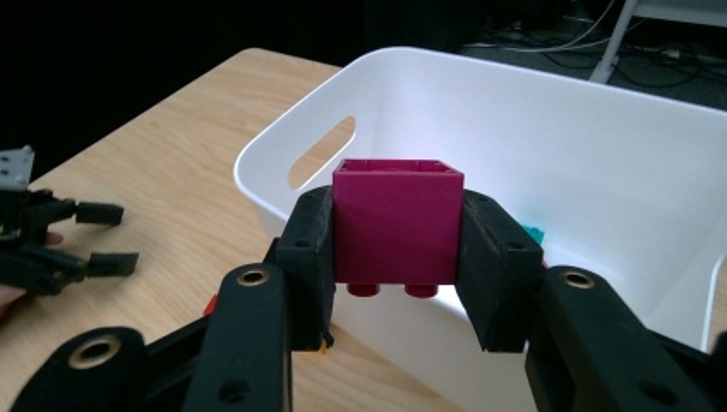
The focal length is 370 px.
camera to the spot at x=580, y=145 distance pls 25.8 centimeters
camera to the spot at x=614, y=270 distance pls 29.5 centimeters
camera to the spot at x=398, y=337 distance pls 21.4 centimeters
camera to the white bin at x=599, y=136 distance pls 24.7 centimeters
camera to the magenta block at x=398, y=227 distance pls 9.7 centimeters
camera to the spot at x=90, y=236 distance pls 40.3 centimeters
